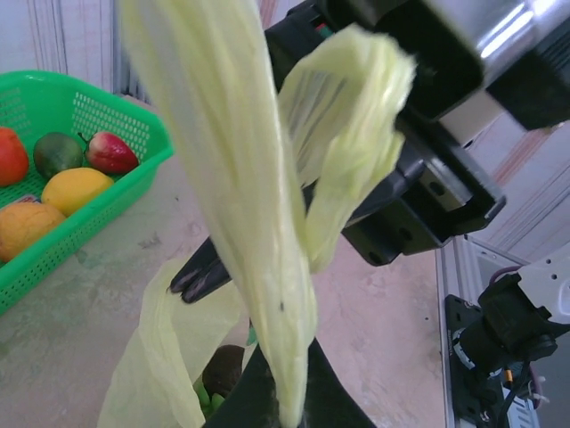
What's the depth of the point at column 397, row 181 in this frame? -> approximately 10.9 cm
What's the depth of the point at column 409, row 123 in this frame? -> approximately 11.8 cm
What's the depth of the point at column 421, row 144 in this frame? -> approximately 11.8 cm
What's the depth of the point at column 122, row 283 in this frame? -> approximately 41.6 cm
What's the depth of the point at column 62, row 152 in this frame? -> approximately 46.3 cm
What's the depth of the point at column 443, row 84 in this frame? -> approximately 7.1 cm
